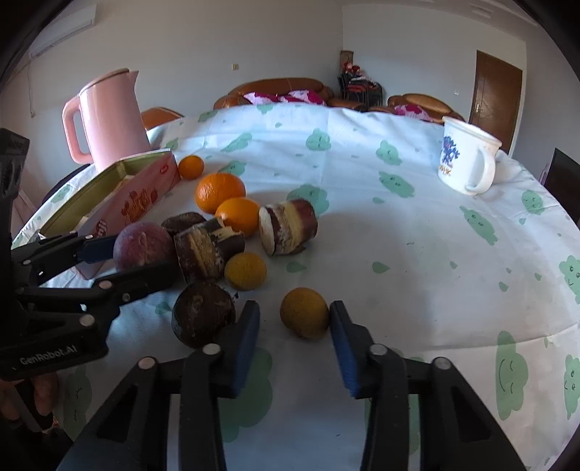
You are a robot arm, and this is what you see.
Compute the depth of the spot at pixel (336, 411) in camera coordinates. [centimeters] Estimated at 8.9cm.
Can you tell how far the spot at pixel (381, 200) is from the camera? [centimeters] Around 22.0cm.
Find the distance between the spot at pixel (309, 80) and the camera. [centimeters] Roughly 275.6cm from the viewpoint.
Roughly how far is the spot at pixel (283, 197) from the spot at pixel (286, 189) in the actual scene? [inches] The distance is about 0.7in.
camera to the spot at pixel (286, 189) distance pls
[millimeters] Somewhere near 240mm.
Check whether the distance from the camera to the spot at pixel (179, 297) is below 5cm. nope
